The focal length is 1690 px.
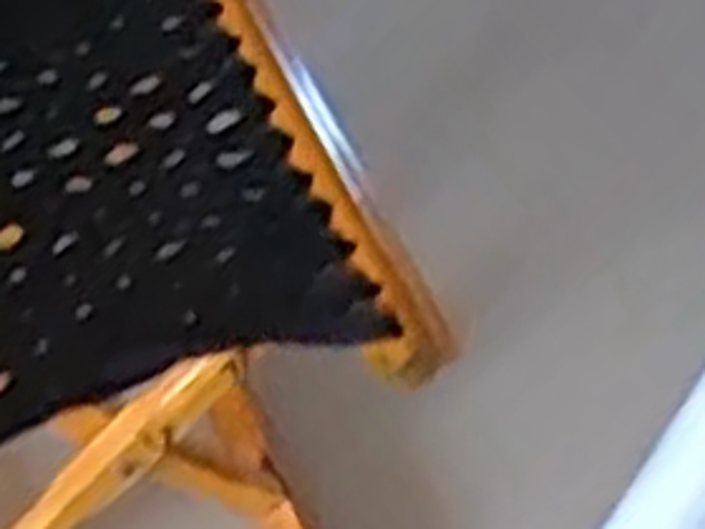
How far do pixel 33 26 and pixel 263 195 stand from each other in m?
0.16

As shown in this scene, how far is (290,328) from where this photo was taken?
76.4 cm

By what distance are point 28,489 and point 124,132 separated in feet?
0.74

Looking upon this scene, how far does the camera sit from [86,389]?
735 millimetres

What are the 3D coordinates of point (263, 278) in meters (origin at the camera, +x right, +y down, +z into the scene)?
(-0.041, 0.006, 0.778)

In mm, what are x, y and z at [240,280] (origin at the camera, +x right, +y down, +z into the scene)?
(-51, 7, 776)

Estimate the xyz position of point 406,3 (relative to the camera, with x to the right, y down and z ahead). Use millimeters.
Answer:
(41, -208, 1401)

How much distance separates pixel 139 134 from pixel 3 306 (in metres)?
0.13

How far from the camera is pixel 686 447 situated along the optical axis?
1.722 feet

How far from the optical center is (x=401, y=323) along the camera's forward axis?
0.76 m

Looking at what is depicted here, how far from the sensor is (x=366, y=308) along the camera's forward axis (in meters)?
0.77

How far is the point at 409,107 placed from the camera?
4.356 feet

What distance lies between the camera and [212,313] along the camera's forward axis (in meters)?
0.76

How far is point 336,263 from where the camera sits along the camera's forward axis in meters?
0.78

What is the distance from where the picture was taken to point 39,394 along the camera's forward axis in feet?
2.37
